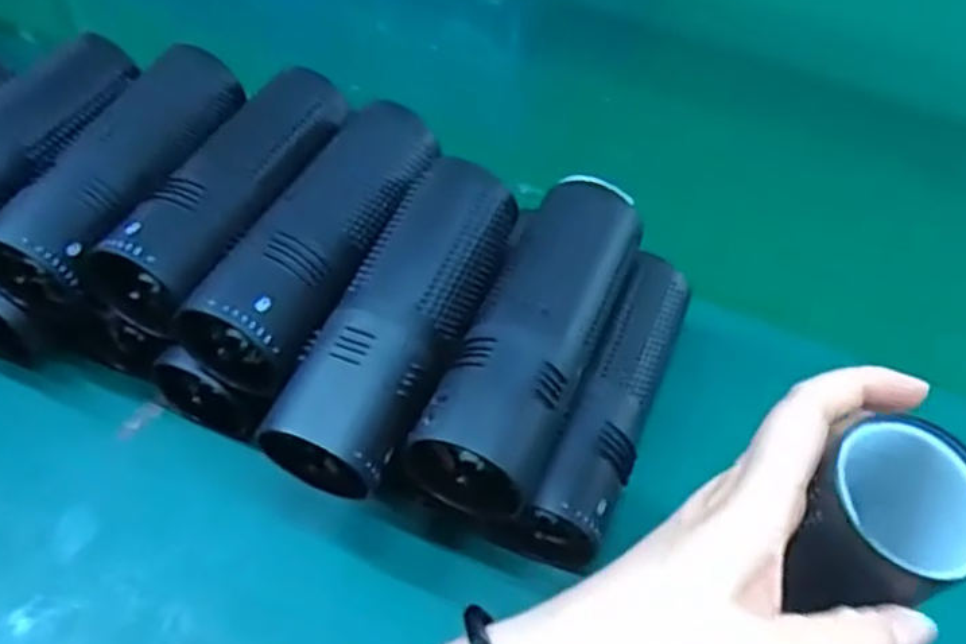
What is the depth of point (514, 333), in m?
0.393
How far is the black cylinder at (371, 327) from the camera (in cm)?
41.6
